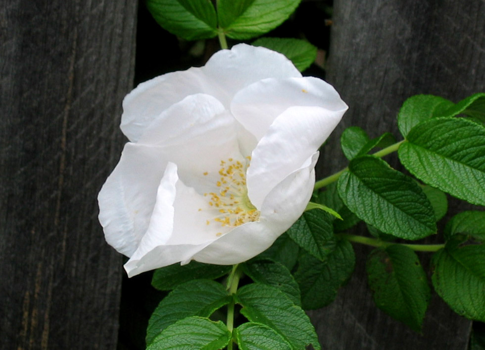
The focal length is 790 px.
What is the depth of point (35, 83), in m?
0.280
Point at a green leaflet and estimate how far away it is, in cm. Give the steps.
Pixel: (386, 199)
Edges: (346, 171), (434, 232)
Span in pixels = sqrt((434 - 346)^2 + (232 - 171)^2) = 107 px
Actual span: about 3.4 cm
Depth = focal length * actual span / span in pixels = 790 * 3.4 / 107 = 25.1 cm
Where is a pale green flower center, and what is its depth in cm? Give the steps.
Pixel: (232, 196)
Edges: (231, 158), (232, 226)
Span in pixels = sqrt((232 - 231)^2 + (226 - 158)^2) = 68 px
Actual span: about 2.3 cm
Depth = focal length * actual span / span in pixels = 790 * 2.3 / 68 = 26.7 cm
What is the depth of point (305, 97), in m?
0.229
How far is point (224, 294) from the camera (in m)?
0.252
